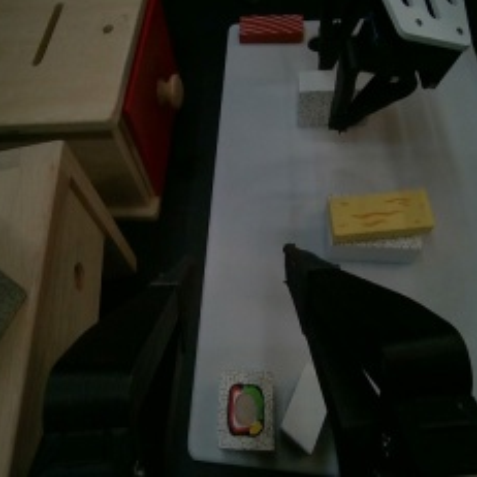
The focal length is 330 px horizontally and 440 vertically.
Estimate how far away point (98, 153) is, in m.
0.241
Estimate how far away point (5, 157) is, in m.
0.184
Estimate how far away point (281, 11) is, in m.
0.380
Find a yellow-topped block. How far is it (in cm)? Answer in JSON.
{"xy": [401, 213], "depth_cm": 24.2}
